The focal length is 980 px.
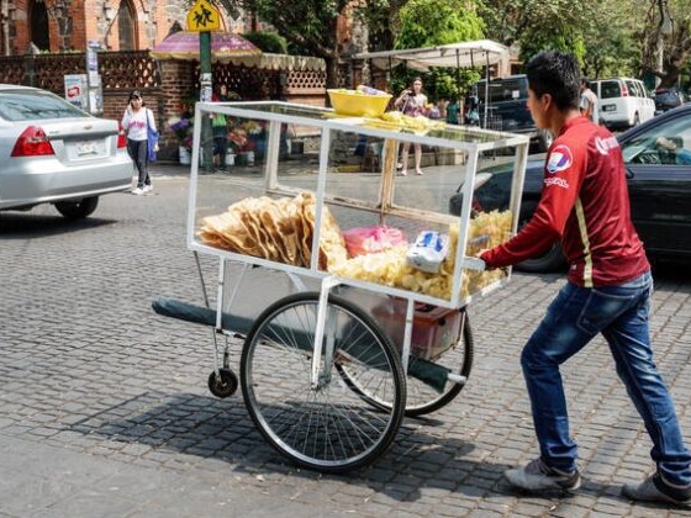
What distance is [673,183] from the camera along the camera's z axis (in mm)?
8761

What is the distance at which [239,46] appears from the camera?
23.6 metres

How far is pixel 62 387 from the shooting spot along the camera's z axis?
5969mm

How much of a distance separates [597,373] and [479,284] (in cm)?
199

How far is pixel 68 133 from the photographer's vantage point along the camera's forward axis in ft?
38.4

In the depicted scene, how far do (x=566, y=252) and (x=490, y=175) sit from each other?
848 millimetres

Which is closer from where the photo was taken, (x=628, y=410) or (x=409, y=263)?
(x=409, y=263)

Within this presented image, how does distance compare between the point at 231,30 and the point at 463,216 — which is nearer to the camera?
the point at 463,216

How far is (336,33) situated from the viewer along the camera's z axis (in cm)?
2422

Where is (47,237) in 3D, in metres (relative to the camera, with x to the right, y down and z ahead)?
(-3.55, -0.26, 11.73)

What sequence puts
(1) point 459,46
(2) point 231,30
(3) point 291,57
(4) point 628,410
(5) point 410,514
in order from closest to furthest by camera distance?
(5) point 410,514 < (4) point 628,410 < (1) point 459,46 < (3) point 291,57 < (2) point 231,30

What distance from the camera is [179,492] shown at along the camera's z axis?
4.40 m

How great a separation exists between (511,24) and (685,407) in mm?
25911

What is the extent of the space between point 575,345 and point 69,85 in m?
19.5

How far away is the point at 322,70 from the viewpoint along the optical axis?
28.7 meters

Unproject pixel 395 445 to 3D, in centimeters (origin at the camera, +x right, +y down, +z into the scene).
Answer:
(25, 95, 501)

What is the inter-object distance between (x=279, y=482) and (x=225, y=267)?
46.6 inches

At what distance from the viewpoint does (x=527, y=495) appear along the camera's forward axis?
4.39 metres

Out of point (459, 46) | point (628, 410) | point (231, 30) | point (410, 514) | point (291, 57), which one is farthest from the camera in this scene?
point (231, 30)

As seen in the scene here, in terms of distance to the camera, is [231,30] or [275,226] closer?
[275,226]

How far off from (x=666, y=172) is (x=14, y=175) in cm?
719

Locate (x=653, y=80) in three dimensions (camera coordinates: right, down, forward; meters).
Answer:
(21.57, -12.49, 68.66)

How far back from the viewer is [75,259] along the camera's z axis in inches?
403
